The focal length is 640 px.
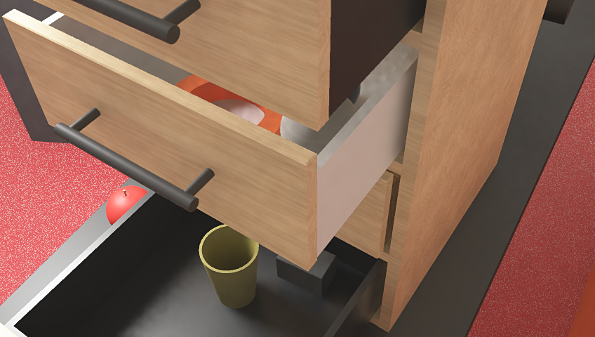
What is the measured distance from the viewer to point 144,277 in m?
0.787

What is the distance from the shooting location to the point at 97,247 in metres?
0.705

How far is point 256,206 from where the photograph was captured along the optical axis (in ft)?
1.488

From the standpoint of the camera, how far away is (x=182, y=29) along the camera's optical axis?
0.391m

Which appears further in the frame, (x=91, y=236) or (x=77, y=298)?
(x=91, y=236)

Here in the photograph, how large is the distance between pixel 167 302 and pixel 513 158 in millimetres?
528

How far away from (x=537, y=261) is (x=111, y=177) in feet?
3.789

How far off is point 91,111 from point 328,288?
385 mm

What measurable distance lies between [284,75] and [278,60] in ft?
0.033

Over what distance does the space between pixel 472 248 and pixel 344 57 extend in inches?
20.57

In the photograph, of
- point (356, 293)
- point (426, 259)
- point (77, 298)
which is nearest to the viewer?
point (356, 293)

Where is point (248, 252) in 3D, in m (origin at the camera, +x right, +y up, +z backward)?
(-0.058, -0.097, -0.743)

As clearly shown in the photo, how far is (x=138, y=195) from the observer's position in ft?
2.705

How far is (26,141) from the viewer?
1.901 meters

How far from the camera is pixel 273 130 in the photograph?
0.536 meters

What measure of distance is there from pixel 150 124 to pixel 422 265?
0.411 m

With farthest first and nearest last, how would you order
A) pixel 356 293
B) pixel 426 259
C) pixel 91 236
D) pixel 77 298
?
pixel 91 236 > pixel 426 259 > pixel 77 298 > pixel 356 293

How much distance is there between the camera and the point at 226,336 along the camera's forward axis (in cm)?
73.1

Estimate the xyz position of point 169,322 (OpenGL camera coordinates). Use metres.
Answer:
(-0.149, -0.180, -0.745)

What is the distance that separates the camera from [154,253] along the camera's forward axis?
810 millimetres

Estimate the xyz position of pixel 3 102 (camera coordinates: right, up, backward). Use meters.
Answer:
(-0.929, 0.210, -2.021)

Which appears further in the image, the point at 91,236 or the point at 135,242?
the point at 91,236

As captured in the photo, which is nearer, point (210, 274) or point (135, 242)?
point (210, 274)
